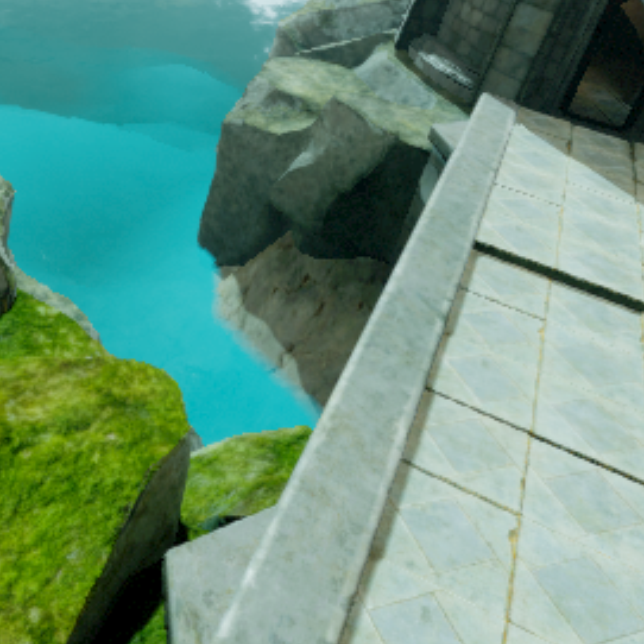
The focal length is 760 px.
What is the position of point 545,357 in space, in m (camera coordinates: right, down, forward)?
(2.16, 0.31, 8.26)

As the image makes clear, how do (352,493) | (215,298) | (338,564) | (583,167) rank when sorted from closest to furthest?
(338,564) → (352,493) → (583,167) → (215,298)

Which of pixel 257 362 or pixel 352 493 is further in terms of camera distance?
pixel 257 362

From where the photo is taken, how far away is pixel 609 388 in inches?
320

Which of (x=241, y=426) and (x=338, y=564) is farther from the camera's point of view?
(x=241, y=426)

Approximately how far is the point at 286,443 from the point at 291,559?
269 centimetres

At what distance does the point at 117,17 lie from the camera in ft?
187

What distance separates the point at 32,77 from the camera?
33778 millimetres

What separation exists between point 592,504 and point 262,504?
2663 mm

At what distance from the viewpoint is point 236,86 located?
3714cm

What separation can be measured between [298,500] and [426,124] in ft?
32.7

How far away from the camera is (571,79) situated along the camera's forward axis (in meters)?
14.6

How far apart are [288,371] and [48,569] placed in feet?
31.4

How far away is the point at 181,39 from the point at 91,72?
23.2m

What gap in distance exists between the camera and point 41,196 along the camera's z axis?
2156 centimetres

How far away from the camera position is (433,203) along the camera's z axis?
10.0m

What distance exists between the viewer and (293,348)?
1474 centimetres

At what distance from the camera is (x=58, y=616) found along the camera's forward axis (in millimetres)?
4949

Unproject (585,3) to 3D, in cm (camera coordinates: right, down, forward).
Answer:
(446, -560, 1376)

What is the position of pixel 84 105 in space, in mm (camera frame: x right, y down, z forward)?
(-10416, -9491, 31237)

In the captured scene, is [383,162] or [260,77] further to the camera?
[260,77]

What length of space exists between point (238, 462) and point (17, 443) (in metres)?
2.60

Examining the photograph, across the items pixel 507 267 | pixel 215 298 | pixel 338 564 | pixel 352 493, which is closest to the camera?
pixel 338 564
